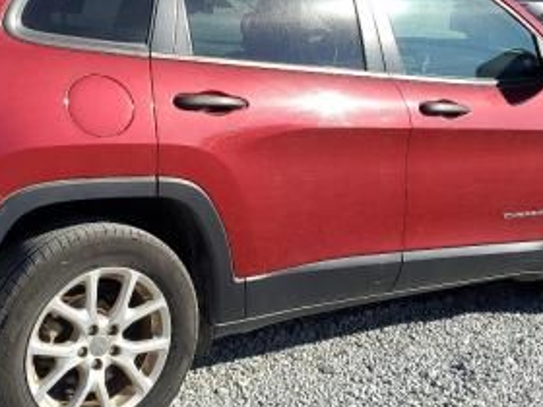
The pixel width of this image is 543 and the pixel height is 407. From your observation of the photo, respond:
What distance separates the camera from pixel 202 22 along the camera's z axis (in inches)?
118

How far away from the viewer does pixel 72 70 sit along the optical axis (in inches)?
105

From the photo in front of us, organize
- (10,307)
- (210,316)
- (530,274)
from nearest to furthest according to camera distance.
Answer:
(10,307) < (210,316) < (530,274)

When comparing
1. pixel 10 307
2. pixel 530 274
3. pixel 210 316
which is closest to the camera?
pixel 10 307

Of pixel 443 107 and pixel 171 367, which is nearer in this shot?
pixel 171 367

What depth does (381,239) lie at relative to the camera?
351 cm

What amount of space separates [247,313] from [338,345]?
0.84 metres

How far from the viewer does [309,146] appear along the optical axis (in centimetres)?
317

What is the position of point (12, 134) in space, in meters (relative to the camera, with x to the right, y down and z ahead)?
(-0.75, -0.20, 2.50)

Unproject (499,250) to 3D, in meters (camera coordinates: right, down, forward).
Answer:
(0.99, 0.21, 3.98)

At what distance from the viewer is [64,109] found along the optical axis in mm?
2607

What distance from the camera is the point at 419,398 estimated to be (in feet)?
11.4

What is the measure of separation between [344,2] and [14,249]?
62.6 inches

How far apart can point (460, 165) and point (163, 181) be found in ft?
4.64

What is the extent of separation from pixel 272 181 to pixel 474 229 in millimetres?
1157

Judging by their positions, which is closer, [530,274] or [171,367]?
[171,367]

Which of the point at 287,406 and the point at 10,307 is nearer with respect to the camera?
the point at 10,307

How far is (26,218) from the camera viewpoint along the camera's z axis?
106 inches

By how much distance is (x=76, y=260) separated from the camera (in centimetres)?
268

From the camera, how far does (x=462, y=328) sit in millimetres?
4229

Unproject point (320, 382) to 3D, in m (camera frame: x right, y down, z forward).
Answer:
(0.19, 0.71, 3.53)

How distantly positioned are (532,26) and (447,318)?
1408 millimetres

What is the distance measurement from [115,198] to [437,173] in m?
1.42
